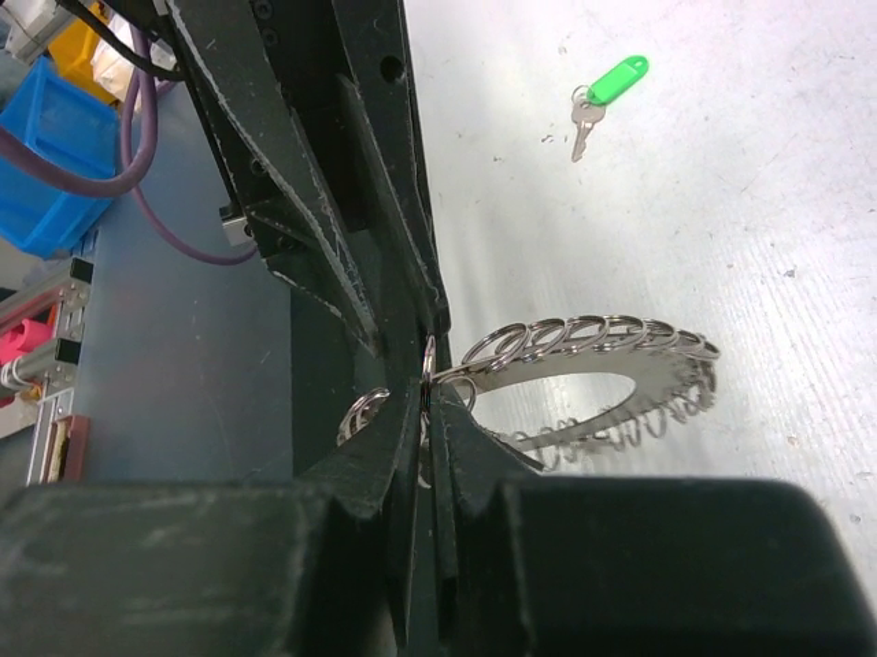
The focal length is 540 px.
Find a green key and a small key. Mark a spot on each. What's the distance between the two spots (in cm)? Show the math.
Green key: pixel (632, 69), depth: about 39.4 cm
Small key: pixel (585, 115), depth: about 40.6 cm
Offset across the image: about 4.3 cm
Depth offset = 40.6 - 39.4 = 1.2 cm
Straight-line distance = sqrt(offset across the image^2 + depth offset^2) = sqrt(4.3^2 + 1.2^2) = 4.5 cm
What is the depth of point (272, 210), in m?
0.188
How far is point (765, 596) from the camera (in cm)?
2.9
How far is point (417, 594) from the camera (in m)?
0.362
